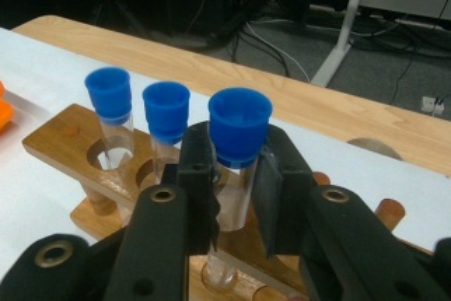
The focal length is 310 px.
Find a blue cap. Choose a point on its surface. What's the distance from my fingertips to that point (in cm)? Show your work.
Where the fingertips would meet: pixel (225, 150), depth ~ 11.2 cm
Blue cap: pixel (165, 94), depth ~ 10.9 cm
Forward = object depth - fingertip depth = 10.9 - 11.2 = -0.3 cm
Right of the fingertips ~ -2.1 cm
Down from the fingertips ~ -2.0 cm
Total distance = sqrt(forward**2 + right**2 + down**2) = sqrt((-0.3)**2 + (-2.1)**2 + (-2.0)**2) = 2.9 cm
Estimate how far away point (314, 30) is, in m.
1.741
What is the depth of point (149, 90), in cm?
10.7
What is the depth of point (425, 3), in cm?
124.0
